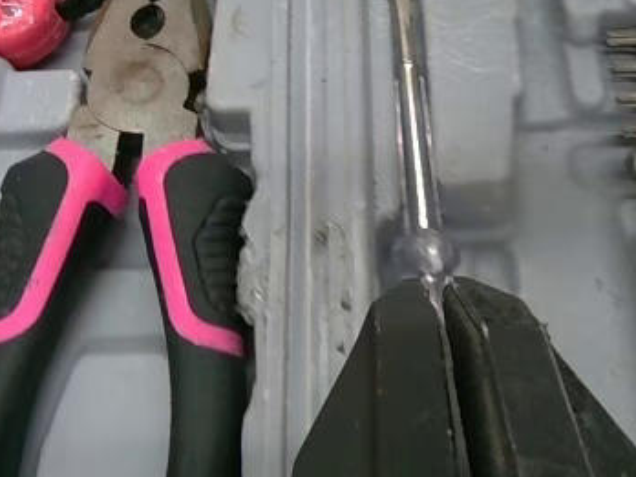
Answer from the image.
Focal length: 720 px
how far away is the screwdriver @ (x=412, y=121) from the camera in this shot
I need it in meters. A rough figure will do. It's roughly 0.14 meters from the lens.
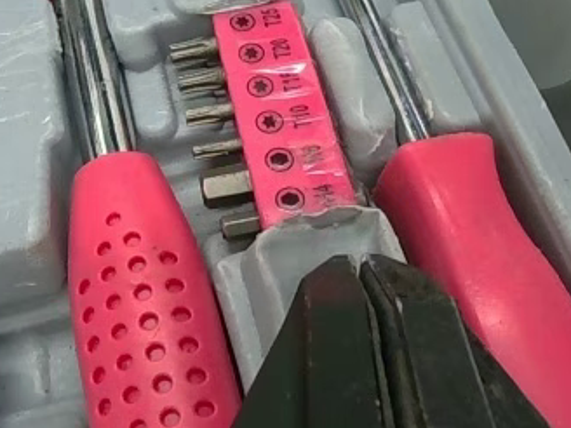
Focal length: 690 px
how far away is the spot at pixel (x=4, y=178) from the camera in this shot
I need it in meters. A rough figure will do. It's roughly 0.11 meters from the lens.
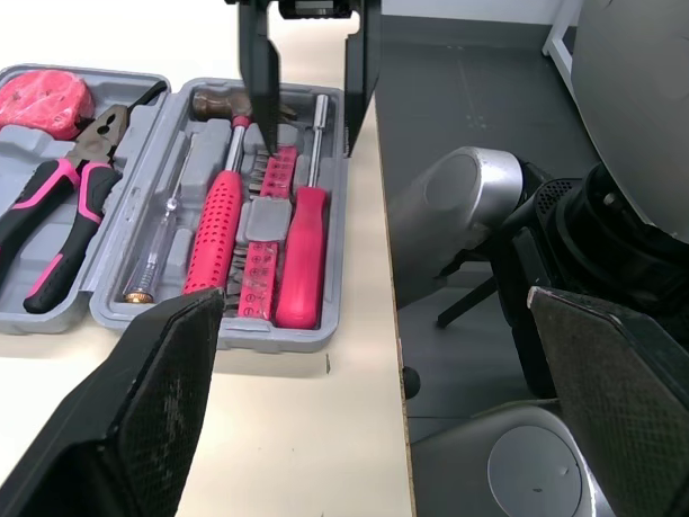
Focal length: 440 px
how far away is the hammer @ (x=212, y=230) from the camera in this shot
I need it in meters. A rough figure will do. It's roughly 0.24 meters from the lens.
